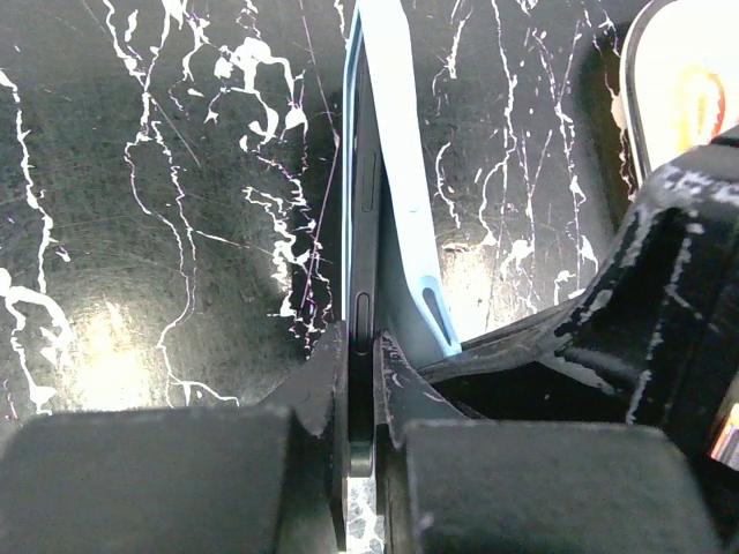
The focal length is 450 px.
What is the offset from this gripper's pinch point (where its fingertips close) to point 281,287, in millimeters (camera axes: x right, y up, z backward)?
(-37, 16, -44)

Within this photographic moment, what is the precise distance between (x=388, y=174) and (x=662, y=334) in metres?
0.08

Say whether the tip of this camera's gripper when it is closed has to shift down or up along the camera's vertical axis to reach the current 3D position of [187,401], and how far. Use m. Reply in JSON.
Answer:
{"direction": "down", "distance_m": 0.030}

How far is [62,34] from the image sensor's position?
0.17m

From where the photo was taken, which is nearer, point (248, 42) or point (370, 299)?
point (370, 299)

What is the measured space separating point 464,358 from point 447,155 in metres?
0.12

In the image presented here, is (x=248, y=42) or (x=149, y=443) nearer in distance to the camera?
(x=149, y=443)

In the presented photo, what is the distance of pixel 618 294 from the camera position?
0.07 m

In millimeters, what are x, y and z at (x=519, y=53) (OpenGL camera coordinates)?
(73, 112, -219)

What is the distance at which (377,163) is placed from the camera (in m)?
0.13

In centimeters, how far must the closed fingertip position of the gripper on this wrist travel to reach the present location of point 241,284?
6.8

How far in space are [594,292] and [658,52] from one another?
233 mm

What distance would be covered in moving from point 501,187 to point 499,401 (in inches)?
5.48

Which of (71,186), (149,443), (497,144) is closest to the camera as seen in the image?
(149,443)

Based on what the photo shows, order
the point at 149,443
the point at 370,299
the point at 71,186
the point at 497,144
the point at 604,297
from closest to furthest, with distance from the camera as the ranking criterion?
the point at 149,443 < the point at 604,297 < the point at 370,299 < the point at 71,186 < the point at 497,144

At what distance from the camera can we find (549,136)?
0.23 meters

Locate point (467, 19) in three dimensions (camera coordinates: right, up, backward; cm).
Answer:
(4.5, 12.4, -21.1)

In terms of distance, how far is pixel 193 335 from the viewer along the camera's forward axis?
7.24 inches

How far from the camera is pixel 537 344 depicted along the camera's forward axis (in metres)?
0.08

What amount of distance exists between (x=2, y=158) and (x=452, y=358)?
174 millimetres

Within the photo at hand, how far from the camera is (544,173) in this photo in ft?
0.74

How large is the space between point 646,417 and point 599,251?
19.5cm

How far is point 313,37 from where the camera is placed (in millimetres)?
191

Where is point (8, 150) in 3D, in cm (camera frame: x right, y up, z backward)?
(-13.2, 4.8, -16.2)

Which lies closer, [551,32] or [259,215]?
[259,215]

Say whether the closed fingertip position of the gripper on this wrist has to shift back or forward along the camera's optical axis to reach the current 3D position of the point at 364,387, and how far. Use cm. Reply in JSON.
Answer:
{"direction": "back", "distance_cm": 2.3}

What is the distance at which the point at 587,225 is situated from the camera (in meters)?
0.24
